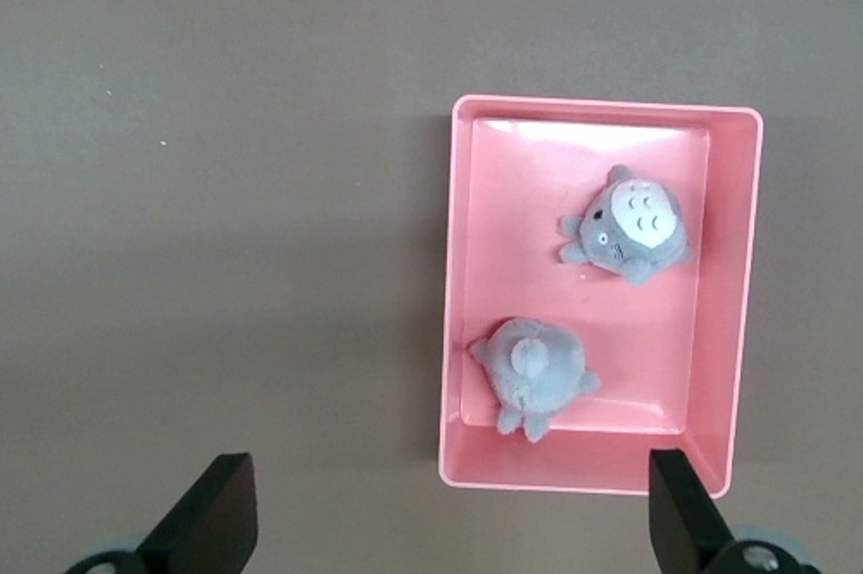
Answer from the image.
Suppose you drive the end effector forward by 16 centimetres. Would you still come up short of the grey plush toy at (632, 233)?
yes
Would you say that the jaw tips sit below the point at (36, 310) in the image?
yes
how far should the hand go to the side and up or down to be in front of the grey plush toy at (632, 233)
right 13 centimetres, then up 0 centimetres
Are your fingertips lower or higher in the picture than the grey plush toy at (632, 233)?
lower
